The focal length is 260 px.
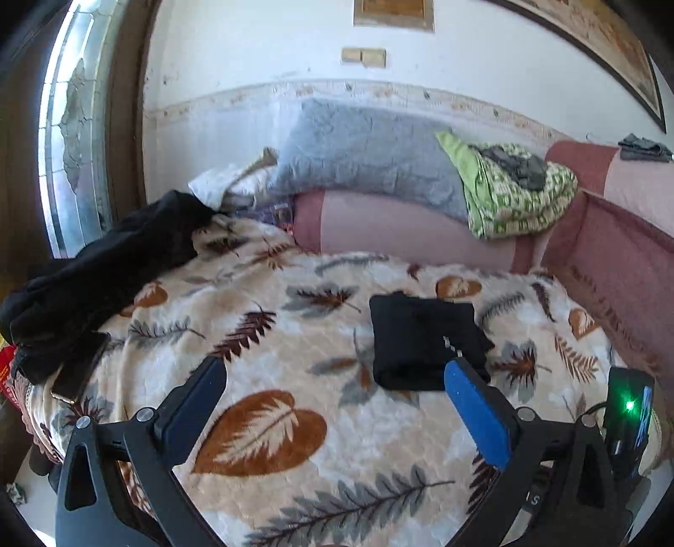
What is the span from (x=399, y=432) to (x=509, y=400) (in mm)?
185

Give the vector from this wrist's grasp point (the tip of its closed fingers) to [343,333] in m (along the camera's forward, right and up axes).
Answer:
(0.287, 0.013, -0.049)

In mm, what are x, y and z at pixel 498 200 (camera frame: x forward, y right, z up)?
(549, 420, 211)

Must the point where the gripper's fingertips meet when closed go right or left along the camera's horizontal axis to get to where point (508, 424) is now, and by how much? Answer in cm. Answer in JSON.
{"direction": "right", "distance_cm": 5.4}

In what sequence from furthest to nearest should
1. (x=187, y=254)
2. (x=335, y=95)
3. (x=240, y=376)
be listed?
(x=335, y=95), (x=187, y=254), (x=240, y=376)

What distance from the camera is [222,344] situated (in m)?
0.365

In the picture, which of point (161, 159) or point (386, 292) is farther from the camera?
point (161, 159)

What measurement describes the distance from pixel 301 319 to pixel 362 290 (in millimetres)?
161

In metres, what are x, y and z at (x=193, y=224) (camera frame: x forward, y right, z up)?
(0.704, -0.438, 0.176)

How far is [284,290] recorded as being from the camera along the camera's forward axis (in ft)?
1.732

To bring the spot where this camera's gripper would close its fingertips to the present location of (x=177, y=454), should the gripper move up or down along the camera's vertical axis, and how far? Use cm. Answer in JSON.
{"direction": "down", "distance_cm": 2.1}

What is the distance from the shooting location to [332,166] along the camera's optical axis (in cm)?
67.3

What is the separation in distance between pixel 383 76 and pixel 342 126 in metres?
0.318

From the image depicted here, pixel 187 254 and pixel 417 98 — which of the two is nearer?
pixel 187 254

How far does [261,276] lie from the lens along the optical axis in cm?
55.5

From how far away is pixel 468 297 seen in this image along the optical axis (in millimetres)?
541

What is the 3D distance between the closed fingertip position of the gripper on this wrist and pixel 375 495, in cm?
18.8

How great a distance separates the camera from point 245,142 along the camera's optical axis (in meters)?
0.913

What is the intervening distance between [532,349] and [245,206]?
840mm

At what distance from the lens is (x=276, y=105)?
0.830 m

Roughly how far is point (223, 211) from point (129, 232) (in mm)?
377

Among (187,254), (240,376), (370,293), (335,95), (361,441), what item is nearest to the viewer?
(361,441)

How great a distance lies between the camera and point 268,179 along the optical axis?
2.389 feet

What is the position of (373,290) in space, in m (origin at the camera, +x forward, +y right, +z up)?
(0.547, 0.081, -0.018)

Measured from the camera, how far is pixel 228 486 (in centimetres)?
18.1

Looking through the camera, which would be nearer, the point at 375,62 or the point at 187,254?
the point at 187,254

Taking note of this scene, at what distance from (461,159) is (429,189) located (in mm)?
144
